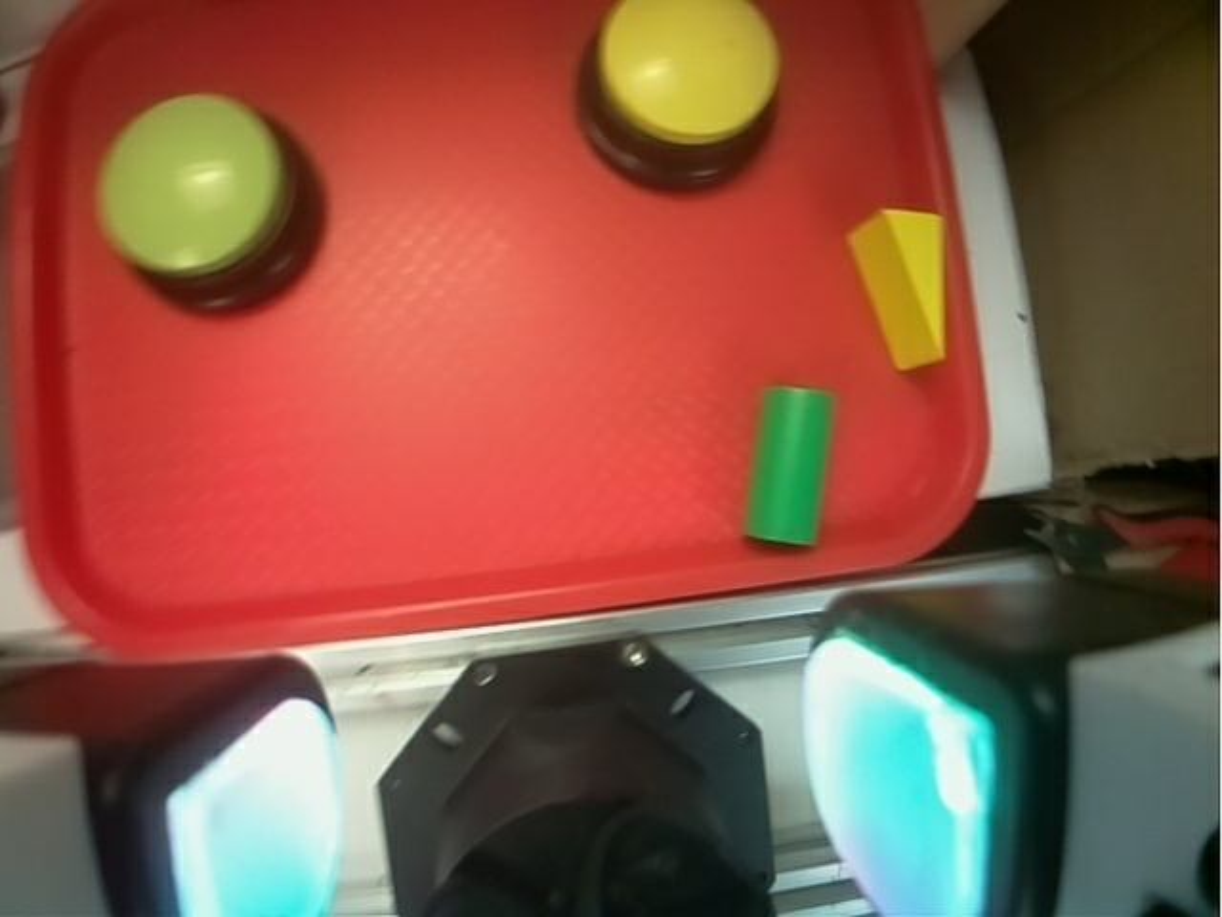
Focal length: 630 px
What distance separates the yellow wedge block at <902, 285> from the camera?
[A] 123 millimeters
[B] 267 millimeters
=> B
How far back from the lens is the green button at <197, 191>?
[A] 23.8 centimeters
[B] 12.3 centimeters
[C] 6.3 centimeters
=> A
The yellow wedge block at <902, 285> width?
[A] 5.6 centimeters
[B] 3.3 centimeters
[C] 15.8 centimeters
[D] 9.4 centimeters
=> B
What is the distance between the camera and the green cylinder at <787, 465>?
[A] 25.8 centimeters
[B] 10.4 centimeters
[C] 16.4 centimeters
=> A
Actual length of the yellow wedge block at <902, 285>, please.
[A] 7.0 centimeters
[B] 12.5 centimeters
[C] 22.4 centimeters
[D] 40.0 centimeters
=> A
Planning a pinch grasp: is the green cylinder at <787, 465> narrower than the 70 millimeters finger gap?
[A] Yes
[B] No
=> A
